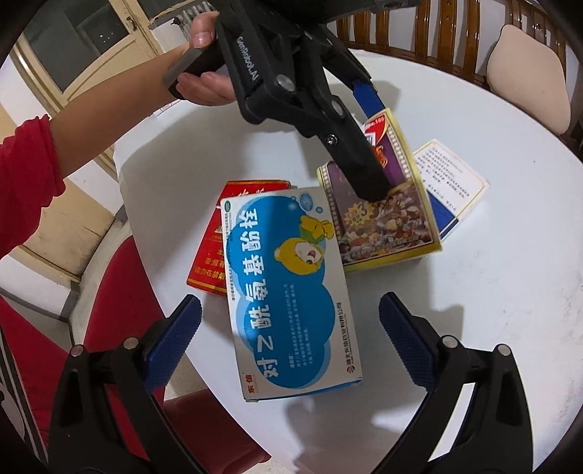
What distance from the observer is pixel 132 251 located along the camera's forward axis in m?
0.292

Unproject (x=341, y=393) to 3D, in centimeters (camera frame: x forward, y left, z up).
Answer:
(10.4, -2.9, -9.3)

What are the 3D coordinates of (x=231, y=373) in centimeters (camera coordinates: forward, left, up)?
(12.7, 4.1, -9.4)

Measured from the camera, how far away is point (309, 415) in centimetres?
10.2

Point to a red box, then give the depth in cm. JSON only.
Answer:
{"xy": [215, 251], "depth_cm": 14.7}

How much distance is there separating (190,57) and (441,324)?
0.255 meters

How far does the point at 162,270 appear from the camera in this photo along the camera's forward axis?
0.186 m

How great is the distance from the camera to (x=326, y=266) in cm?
11.0

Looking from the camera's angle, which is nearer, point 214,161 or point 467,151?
point 467,151

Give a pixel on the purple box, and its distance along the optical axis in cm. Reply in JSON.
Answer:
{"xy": [386, 226], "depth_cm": 10.4}

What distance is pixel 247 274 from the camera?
0.106 m

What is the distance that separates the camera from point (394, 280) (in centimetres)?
12.6

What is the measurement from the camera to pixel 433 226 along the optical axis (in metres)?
0.089

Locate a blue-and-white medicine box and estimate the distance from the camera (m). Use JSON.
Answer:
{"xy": [287, 291], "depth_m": 0.104}

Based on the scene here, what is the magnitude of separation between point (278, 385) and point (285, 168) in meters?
0.167

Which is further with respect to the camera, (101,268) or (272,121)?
(101,268)

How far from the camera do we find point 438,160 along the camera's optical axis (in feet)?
0.436

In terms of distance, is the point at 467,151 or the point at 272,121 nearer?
the point at 467,151

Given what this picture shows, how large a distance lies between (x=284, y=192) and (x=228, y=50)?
81mm

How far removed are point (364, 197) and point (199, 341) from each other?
0.150 meters
